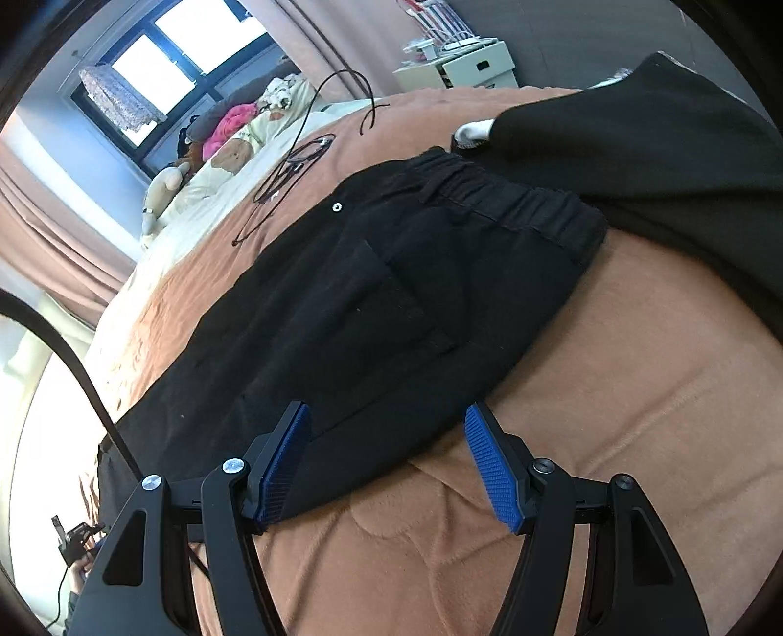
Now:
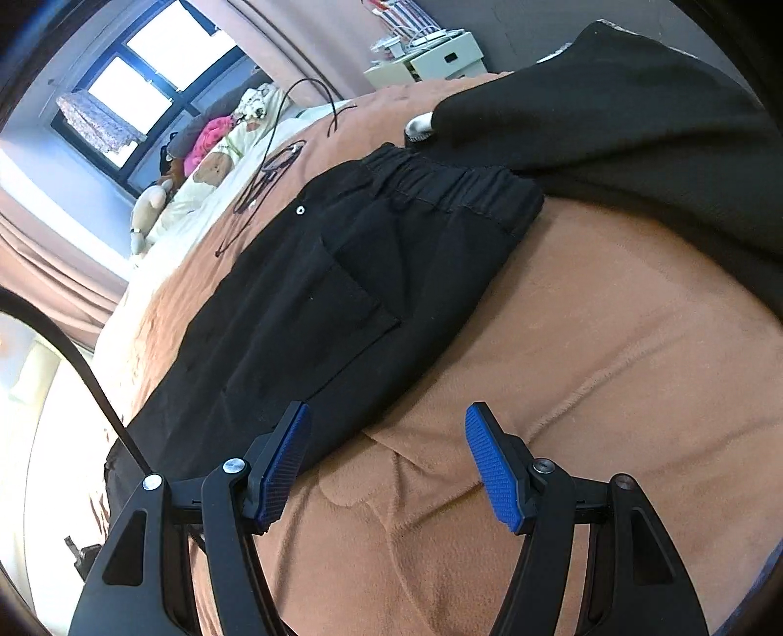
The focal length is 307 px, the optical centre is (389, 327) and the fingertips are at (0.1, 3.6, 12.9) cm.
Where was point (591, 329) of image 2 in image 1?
[646, 369]
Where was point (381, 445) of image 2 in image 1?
[429, 476]
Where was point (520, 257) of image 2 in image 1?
[581, 288]
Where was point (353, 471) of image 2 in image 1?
[393, 501]
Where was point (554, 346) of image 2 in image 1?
[611, 384]
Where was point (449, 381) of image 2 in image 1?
[507, 413]
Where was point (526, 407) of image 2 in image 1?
[582, 445]
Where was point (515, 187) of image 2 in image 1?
[584, 215]
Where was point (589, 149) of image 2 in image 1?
[653, 185]
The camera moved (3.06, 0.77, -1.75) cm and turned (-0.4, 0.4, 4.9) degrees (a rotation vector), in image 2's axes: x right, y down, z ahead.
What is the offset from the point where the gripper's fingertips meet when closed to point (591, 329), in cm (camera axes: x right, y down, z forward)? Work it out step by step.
Same point in image 1: (646, 369)
Lens distortion: too large to triangulate
Depth by eye ≈ 13.9 cm
Right of the camera ≈ 10.9 cm
Down from the camera ≈ 0.1 cm
Offset = (right, down, depth) − fingertips = (10.9, 0.1, 13.9) − (0.1, 3.6, 12.9) = (10.8, -3.5, 1.0) cm
Would closing now pinch that exact spot? no
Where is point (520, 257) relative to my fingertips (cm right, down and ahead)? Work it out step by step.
Same point in image 1: (581, 288)
Lens distortion: too large to triangulate
Depth by eye ≈ 18.4 cm
Right of the camera ≈ 8.6 cm
Down from the camera ≈ -4.6 cm
Offset = (right, down, depth) − fingertips = (8.6, -4.6, 18.4) − (0.1, 3.6, 12.9) = (8.5, -8.2, 5.5) cm
Would closing now pinch that exact spot? no
